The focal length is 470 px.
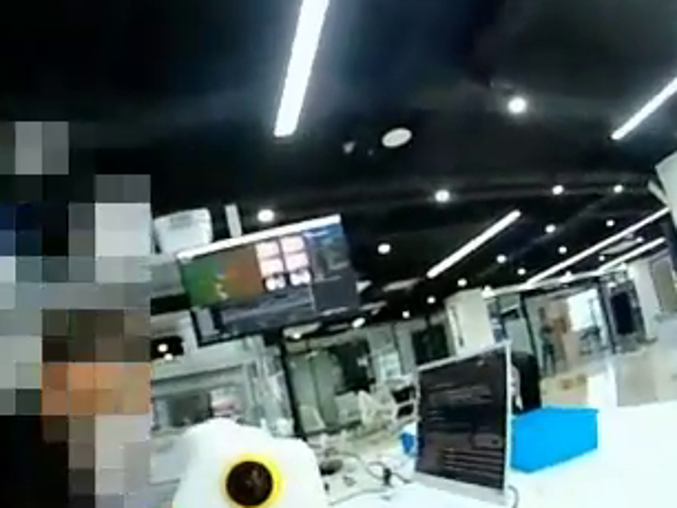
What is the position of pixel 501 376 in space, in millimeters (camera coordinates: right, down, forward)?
(276, 183, 719)

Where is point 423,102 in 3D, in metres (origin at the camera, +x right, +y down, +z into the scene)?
(0.674, -1.098, 3.277)

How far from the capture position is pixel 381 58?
2.790 m

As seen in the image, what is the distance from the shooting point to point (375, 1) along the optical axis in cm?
236.3

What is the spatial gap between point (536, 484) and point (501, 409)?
21.6cm

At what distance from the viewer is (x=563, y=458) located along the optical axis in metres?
0.850

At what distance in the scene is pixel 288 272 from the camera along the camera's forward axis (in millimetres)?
1716

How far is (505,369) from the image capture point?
28.10 inches

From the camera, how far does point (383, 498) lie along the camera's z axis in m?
0.923

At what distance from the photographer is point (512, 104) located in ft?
11.459

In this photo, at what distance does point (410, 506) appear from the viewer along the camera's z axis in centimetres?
80.9

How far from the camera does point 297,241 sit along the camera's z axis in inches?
68.28

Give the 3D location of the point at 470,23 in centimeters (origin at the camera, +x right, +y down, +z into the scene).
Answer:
(93.0, -144.9, 264.2)
